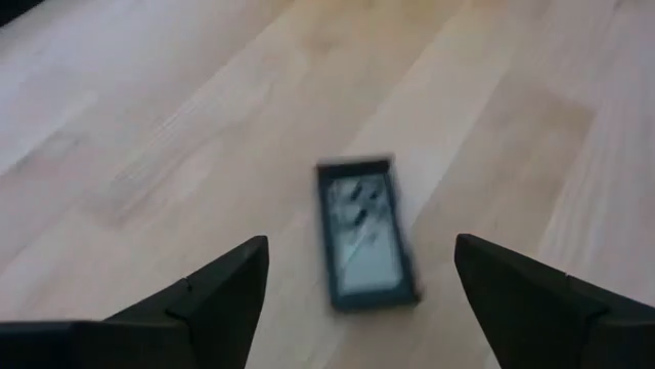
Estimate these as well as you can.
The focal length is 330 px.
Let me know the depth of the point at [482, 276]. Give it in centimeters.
Around 9.1 cm
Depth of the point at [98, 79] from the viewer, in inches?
Around 7.8 in
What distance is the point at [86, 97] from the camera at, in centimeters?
Around 19.3 cm
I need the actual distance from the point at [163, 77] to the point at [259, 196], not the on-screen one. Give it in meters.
Around 0.103 m
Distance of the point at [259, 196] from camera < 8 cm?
No
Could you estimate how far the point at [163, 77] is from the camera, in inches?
Around 7.7 in
